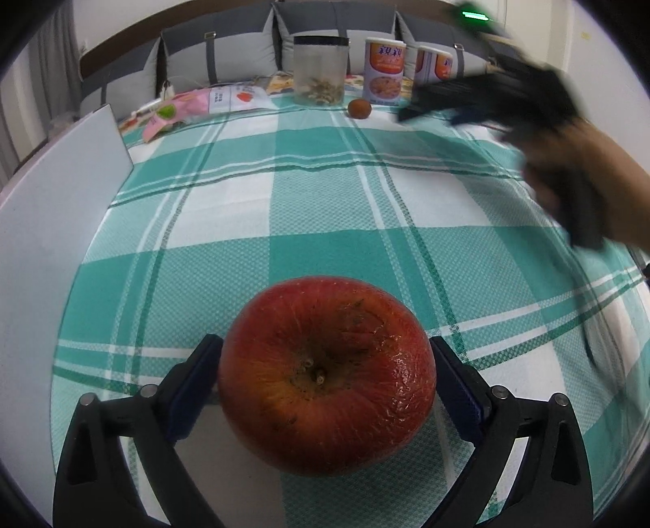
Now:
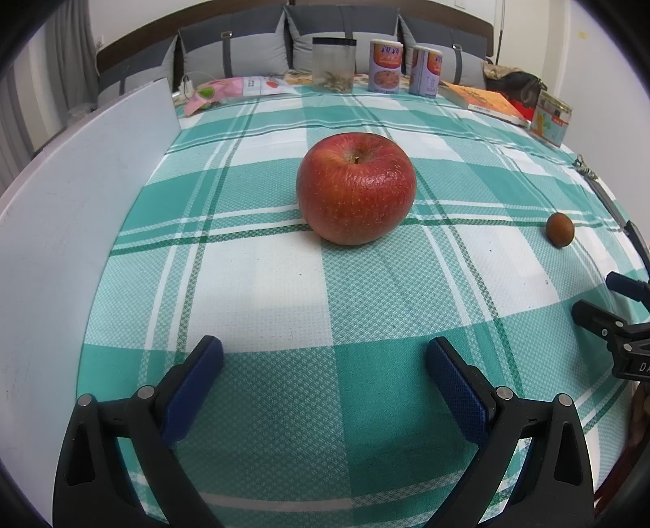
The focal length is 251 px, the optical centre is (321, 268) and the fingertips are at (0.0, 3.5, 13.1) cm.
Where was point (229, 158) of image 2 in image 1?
[168, 230]
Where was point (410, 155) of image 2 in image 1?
[420, 226]
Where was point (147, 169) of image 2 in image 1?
[86, 234]
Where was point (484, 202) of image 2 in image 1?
[516, 307]
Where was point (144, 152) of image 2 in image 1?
[83, 208]
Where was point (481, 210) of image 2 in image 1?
[513, 327]
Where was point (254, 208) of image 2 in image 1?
[187, 346]
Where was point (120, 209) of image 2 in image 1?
[54, 305]
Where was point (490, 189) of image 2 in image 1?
[525, 277]
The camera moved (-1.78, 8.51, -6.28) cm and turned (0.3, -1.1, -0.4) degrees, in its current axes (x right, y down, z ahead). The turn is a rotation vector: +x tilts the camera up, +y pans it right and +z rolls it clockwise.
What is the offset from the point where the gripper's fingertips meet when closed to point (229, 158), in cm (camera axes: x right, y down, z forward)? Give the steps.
Same point in image 1: (168, 230)
Lens distortion: too large to triangulate
Depth: about 22.8 cm
Right of the camera: about -9.5 cm
Down from the camera: about -11.4 cm
Offset = (right, down, depth) - fingertips = (-9.5, -11.4, 22.8) - (0.0, 3.5, 13.1) = (-9.5, -14.9, 9.7) cm
Between the fingers? no
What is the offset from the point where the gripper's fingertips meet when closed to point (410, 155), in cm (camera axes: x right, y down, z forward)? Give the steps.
Same point in image 1: (420, 226)
Lens distortion: too large to triangulate
Depth: about 22.4 cm
Right of the camera: about 8.9 cm
Down from the camera: about -11.4 cm
Offset = (right, down, depth) - fingertips = (8.9, -11.4, 22.4) - (0.0, 3.5, 13.1) = (8.9, -14.9, 9.3) cm
Between the fingers? no
